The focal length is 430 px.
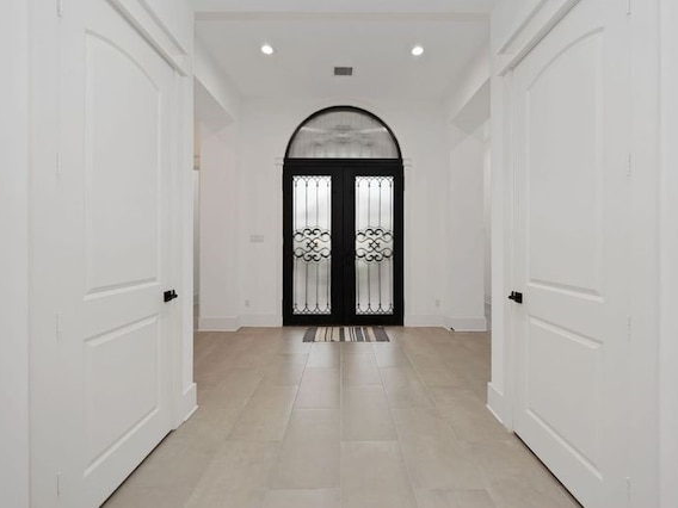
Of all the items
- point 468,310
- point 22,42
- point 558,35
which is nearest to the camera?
point 22,42

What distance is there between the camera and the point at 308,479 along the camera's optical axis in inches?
87.0

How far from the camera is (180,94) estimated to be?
9.66ft

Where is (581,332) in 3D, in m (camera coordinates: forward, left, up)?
(2.00, -1.12, -0.36)

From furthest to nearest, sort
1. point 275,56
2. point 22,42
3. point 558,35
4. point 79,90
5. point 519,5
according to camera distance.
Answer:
point 275,56, point 519,5, point 558,35, point 79,90, point 22,42

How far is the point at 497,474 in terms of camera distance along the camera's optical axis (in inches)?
89.6

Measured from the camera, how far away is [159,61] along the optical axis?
8.68ft

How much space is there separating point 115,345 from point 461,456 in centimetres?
195

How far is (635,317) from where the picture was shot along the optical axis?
1612 millimetres

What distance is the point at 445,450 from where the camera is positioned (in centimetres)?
254

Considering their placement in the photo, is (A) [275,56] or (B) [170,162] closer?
(B) [170,162]

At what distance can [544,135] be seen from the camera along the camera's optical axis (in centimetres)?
241

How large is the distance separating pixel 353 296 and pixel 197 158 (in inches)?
167

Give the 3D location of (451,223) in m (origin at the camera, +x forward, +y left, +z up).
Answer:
(6.11, -1.59, 0.43)

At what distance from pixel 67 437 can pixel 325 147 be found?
17.2ft

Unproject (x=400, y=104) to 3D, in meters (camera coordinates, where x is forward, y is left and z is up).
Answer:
(6.28, -0.89, 2.17)

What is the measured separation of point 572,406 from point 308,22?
387 centimetres

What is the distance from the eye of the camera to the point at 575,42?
81.6 inches

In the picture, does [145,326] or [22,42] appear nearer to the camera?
[22,42]

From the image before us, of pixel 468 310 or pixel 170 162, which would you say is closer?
pixel 170 162

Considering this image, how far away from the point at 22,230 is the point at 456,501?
2124 mm

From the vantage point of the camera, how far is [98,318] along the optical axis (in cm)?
197

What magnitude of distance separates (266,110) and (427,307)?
369cm
